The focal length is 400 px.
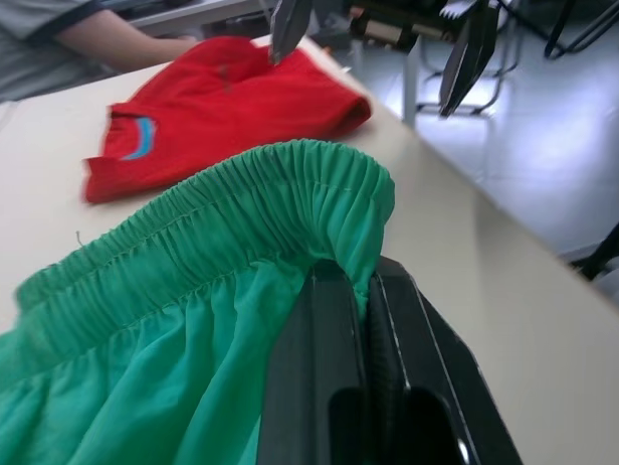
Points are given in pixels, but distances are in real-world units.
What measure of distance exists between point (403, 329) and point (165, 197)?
80 millimetres

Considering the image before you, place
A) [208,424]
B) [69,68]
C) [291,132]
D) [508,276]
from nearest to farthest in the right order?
[208,424] → [508,276] → [291,132] → [69,68]

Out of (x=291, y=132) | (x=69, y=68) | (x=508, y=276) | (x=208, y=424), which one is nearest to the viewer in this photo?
(x=208, y=424)

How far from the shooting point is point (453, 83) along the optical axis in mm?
186

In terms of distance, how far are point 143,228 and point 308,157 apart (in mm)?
54

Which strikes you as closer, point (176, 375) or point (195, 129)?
point (176, 375)

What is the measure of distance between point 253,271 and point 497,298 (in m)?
0.132

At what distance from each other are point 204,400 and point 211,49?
1.301 ft

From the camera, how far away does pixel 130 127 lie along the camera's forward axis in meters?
0.367

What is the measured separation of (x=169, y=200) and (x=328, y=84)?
0.840 feet

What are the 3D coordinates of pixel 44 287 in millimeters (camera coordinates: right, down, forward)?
(-81, 17, 119)

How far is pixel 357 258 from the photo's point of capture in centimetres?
7.8

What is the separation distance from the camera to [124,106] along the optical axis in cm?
40.2

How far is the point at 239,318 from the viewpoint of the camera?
3.85 inches

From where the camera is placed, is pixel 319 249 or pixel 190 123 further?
pixel 190 123

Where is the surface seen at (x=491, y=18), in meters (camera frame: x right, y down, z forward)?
(0.083, -0.097, 0.178)

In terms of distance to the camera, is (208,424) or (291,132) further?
(291,132)

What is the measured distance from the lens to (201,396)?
0.100 metres

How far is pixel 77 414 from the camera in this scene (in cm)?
10.1

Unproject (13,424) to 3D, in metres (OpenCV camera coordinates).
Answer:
(-0.081, 0.053, 0.107)

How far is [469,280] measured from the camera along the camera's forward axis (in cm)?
19.4

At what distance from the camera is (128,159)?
12.56 inches

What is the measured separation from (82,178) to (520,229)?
14.18 inches
